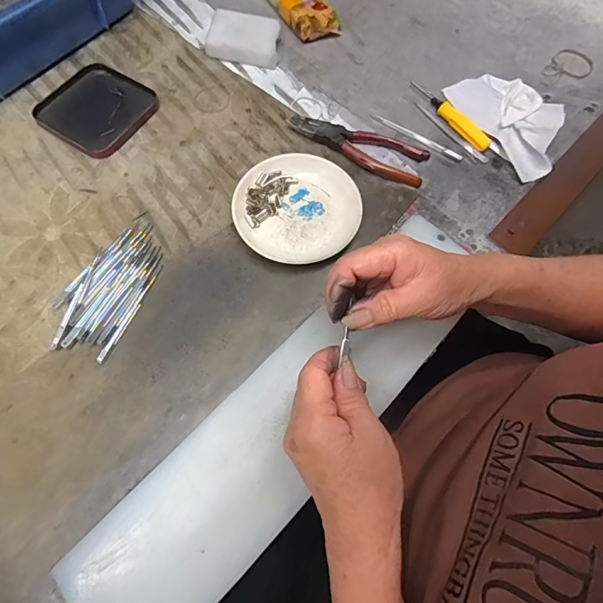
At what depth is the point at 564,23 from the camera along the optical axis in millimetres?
512

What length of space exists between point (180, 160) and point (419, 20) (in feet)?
1.185

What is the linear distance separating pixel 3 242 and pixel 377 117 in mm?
401

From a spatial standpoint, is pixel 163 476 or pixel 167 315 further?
pixel 167 315

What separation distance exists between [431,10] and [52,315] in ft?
1.879

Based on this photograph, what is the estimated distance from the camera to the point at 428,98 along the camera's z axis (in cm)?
46.0

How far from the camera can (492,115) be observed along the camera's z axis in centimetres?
45.6

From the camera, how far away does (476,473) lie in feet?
0.905

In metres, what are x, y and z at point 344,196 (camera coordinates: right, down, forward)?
(0.041, -0.102, 0.394)

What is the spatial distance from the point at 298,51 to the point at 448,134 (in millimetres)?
205

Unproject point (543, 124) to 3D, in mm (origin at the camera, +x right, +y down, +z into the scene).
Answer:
(247, -183, 423)

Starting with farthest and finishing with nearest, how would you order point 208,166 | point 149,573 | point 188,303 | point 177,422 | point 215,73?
point 215,73
point 208,166
point 188,303
point 177,422
point 149,573

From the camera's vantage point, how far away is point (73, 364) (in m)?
0.334

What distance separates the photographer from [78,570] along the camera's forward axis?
28.0 cm

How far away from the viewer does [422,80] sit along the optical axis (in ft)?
1.542

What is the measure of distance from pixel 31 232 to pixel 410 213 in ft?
1.192

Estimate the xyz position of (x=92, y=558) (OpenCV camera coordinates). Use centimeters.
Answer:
(-14.1, 17.2, 28.3)

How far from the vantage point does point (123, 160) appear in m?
0.407

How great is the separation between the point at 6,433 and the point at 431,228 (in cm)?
39.8

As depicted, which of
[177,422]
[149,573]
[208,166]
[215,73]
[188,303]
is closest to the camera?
[149,573]

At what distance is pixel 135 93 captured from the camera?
42.9 centimetres

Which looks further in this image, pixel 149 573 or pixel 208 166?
pixel 208 166

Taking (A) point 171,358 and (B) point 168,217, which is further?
(B) point 168,217
